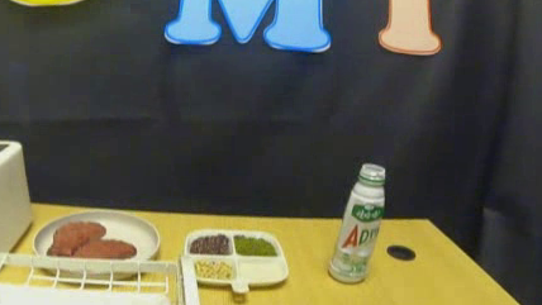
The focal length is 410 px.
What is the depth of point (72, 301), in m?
0.49
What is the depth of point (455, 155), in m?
0.93
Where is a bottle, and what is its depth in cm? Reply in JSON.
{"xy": [366, 201], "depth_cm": 55.3}
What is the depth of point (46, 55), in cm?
74.5
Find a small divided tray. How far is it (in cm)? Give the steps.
Location: (231, 268)
Edge pixels: (190, 260), (285, 260)
Apparent size = 285 - 190 = 95 px
Actual size ≈ 14.7 cm
Depth = focal length · actual size / apparent size = 410 · 14.7 / 95 = 63.4 cm
